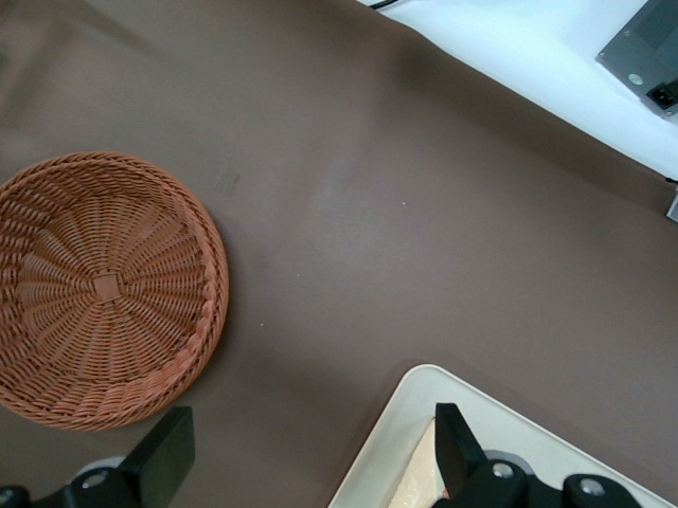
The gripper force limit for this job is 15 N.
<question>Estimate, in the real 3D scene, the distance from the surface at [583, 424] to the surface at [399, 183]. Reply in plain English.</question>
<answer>approx 36.0 centimeters</answer>
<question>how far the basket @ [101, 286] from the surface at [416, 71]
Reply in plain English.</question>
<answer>Estimated: 46.2 centimeters.</answer>
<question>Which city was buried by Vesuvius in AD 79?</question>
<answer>Pompeii was buried by the eruption of Vesuvius in AD 79.</answer>
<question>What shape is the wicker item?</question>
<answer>It is round.</answer>
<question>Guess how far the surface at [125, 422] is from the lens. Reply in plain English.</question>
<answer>I'd say 42.2 centimeters.</answer>
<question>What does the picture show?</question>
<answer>A brown surface seen from above holds a round woven basket and a white tray with a pale item in it, with black gripper parts at the bottom edge.</answer>
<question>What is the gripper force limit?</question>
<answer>The gripper force limit is 15 N.</answer>
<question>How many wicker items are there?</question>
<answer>Just one.</answer>
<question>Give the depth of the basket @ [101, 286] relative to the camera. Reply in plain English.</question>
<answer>Its depth is about 47.5 centimeters.</answer>
